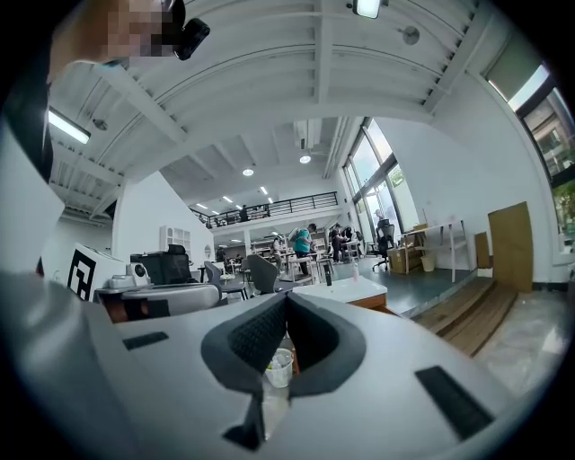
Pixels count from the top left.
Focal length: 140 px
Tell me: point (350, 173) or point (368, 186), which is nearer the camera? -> It looks like point (368, 186) is nearer.
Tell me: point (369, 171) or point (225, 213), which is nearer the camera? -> It looks like point (369, 171) is nearer.
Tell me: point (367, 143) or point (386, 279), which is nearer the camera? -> It looks like point (386, 279) is nearer.
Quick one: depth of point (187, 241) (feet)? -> Maybe 12.2 feet.
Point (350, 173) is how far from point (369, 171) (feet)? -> It comes to 5.1 feet.
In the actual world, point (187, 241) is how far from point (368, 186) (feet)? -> It's about 20.6 feet.
